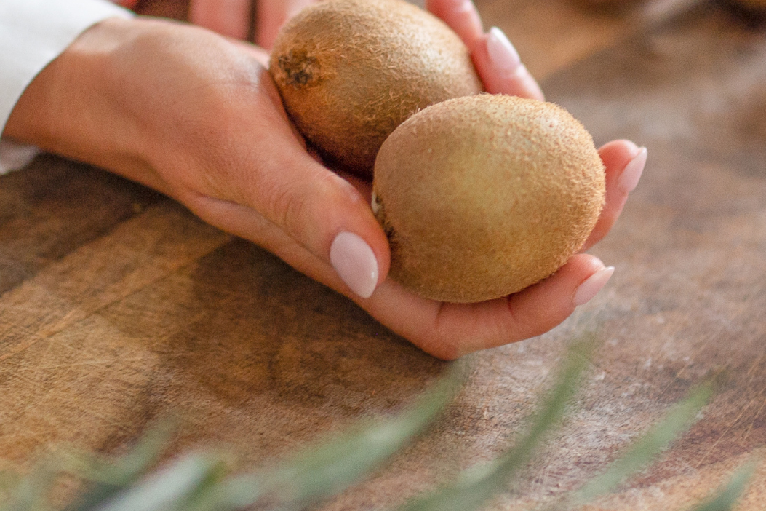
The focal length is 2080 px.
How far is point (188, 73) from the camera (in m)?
0.613
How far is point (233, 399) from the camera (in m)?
0.576
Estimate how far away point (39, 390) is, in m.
0.574
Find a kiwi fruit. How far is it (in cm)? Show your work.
Pixel: (486, 195)
Opposite edges: (387, 233), (596, 154)
Apparent span = sqrt((596 - 387)^2 + (233 - 154)^2) = 223 px
Real span: about 6.0 cm
Depth = focal length * real span / apparent span = 2080 * 6.0 / 223 = 56.0 cm
